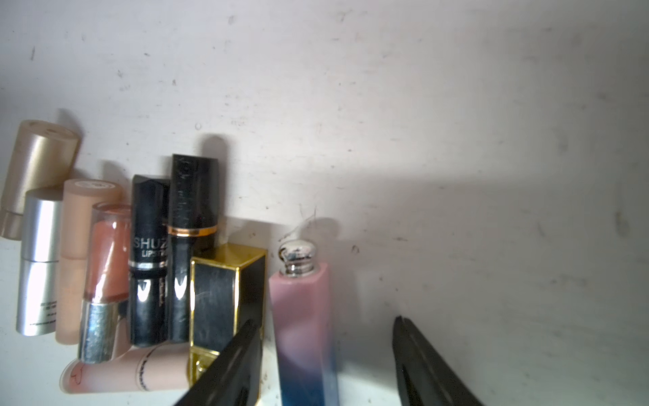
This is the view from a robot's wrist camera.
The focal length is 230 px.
How long would a straight line from the point at <376, 283> to the pink-and-blue lipstick at <302, 316> be? Give it in cm.
3.4
What's the camera depth reading for the point at <494, 248>? Give it in cm.
8.7
Compare the depth of the point at <587, 319> and the point at <81, 203>; which is closer to the camera?
point at <587, 319>
When you look at this picture and think about how far things are from the camera, which would you say is nearer, the point at <77, 188> or the point at <568, 390>?
point at <568, 390>
